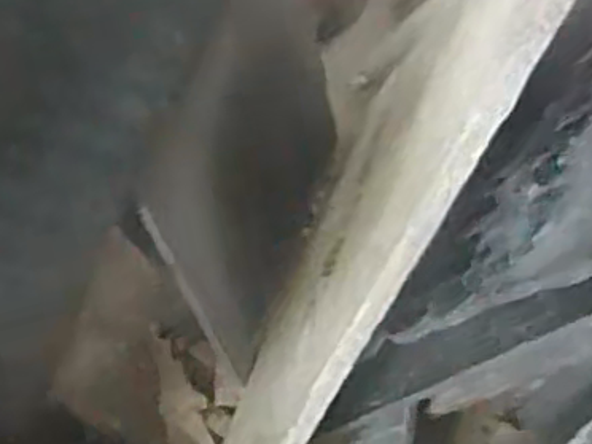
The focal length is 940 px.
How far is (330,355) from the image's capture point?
0.63m

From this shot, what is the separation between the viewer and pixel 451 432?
2.784ft

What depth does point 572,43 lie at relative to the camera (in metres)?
0.65

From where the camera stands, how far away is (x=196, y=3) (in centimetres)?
54.8

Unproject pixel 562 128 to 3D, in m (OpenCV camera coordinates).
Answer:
(0.169, -0.059, 0.608)

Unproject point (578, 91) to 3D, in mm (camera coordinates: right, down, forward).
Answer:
(182, -83, 619)

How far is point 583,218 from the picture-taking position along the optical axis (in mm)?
530

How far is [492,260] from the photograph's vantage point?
598 mm

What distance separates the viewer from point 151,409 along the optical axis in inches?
33.40

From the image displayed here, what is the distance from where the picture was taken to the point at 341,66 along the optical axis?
42.41 inches

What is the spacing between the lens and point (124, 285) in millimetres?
903
